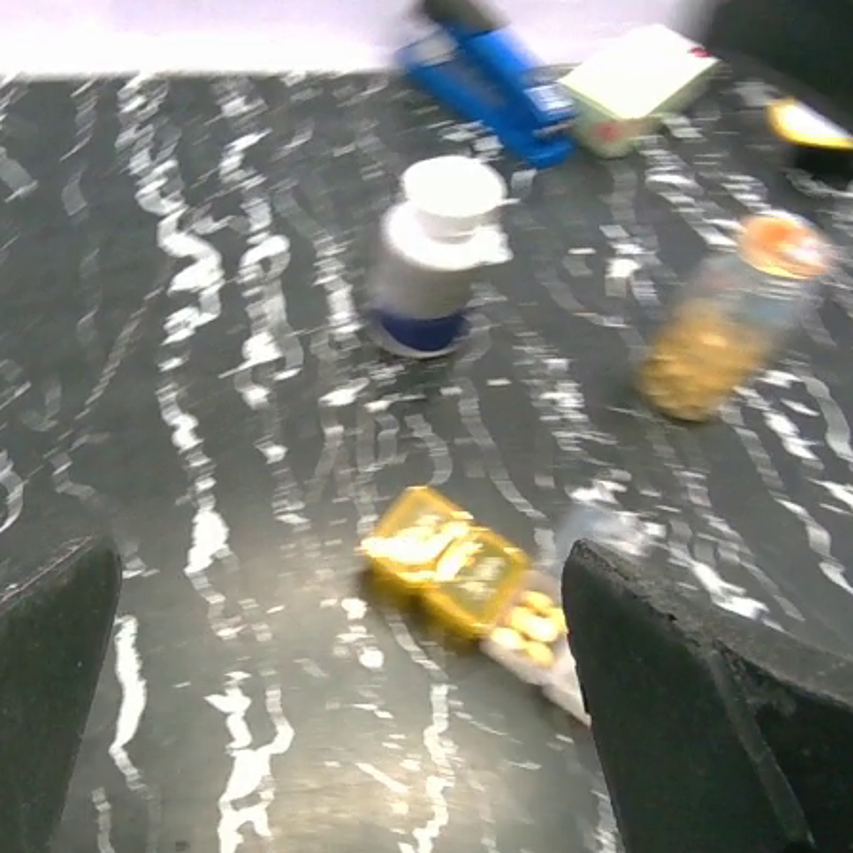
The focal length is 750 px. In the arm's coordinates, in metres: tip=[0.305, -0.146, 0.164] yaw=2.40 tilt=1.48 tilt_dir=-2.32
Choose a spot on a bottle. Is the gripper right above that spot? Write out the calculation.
Bottle: pixel (441, 237)
Going straight down, the gripper lands at: (286, 751)
Offset right in the image ≈ 0.053 m
Offset up in the image ≈ 0.199 m
Image right, in the arm's axes = (cos(yaw), sin(yaw)) = (cos(2.40), sin(2.40)) = (-0.737, 0.675)
Image up, in the arm's axes = (-sin(yaw), cos(yaw)) = (-0.675, -0.737)
Move = offset right · image right + offset up · image up = 0.053 · (-0.737, 0.675) + 0.199 · (-0.675, -0.737) = (-0.173, -0.111) m
Goal = tip + move = (0.305, -0.146) + (-0.173, -0.111) = (0.132, -0.257) m
Distance to move = √((-0.173)² + (-0.111)²) = 0.206 m
Lined up (within 0.02 m)? 0.206 ≥ 0.02, so no
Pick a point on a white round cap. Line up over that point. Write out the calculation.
White round cap: pixel (455, 191)
Going straight down, the gripper lands at: (286, 751)
Offset right in the image ≈ 0.056 m
Offset up in the image ≈ 0.211 m
Image right, in the arm's axes = (cos(yaw), sin(yaw)) = (cos(2.40), sin(2.40)) = (-0.737, 0.675)
Image up, in the arm's axes = (-sin(yaw), cos(yaw)) = (-0.675, -0.737)
Move = offset right · image right + offset up · image up = 0.056 · (-0.737, 0.675) + 0.211 · (-0.675, -0.737) = (-0.184, -0.118) m
Goal = tip + move = (0.305, -0.146) + (-0.184, -0.118) = (0.121, -0.264) m
Distance to move = √((-0.184)² + (-0.118)²) = 0.219 m
Lined up before the move (within 0.02 m)? 0.219 ≥ 0.02, so no
